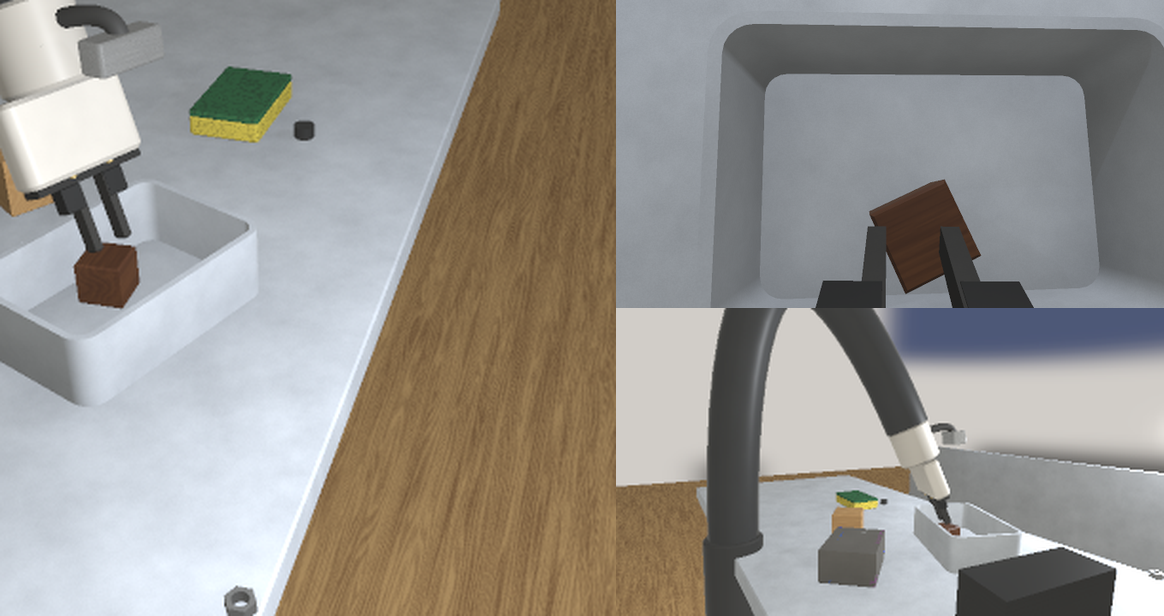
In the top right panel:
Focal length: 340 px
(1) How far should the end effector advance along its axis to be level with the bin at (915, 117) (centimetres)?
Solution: 6.1 cm
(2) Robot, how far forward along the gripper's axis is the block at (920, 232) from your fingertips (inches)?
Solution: 0.2 in
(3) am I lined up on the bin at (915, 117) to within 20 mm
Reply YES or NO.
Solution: NO
